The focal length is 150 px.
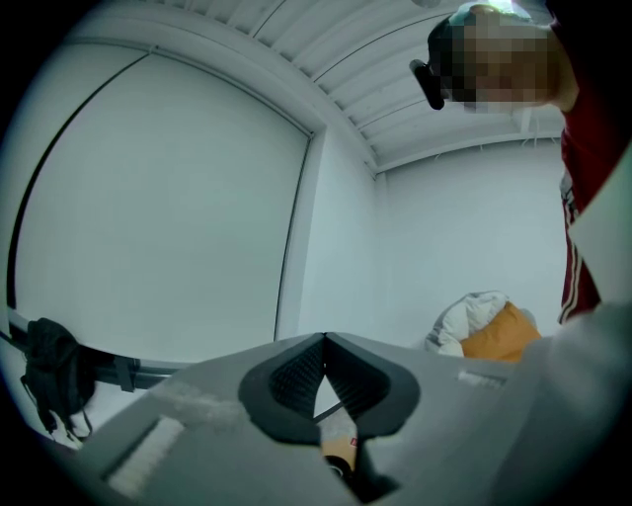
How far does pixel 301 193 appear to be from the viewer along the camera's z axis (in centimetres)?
110.1

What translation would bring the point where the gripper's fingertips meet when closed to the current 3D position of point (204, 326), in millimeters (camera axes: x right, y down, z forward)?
(-584, 311, 491)

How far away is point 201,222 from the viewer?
2.109ft

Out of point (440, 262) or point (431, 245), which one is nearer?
point (440, 262)

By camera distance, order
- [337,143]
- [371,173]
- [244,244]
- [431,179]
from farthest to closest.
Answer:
1. [371,173]
2. [431,179]
3. [337,143]
4. [244,244]

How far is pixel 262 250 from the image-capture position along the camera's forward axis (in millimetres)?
882

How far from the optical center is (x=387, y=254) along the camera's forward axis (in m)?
1.575

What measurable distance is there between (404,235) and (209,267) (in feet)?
5.754

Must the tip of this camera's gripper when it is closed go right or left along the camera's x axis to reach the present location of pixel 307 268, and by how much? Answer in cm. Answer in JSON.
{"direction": "left", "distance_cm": 7.5}

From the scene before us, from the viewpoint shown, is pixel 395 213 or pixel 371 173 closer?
pixel 395 213

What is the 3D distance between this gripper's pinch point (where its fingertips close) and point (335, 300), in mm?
965

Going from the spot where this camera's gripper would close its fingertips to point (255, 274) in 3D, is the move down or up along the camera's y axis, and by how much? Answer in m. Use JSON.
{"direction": "down", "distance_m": 0.063}

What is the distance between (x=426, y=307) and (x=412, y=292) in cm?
20.5

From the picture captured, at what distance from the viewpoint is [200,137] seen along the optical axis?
609mm

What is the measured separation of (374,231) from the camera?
5.362 ft

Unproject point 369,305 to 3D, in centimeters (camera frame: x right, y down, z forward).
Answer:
(51.1, 51.6, 141.2)

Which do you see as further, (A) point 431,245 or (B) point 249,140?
(A) point 431,245

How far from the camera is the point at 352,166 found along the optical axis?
143.4 cm

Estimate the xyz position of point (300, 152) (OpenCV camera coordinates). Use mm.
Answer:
(-164, -921, 1185)

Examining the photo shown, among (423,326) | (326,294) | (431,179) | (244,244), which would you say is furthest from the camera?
(431,179)

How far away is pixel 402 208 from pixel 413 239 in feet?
1.388

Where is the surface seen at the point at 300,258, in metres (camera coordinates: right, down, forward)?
(-0.112, 0.023, 0.905)

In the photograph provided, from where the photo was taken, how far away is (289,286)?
0.912 meters

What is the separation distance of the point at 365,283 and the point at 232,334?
1.159 meters

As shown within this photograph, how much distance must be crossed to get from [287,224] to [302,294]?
0.501 meters

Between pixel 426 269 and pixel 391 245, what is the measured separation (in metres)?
0.452

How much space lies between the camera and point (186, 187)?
58.0 centimetres
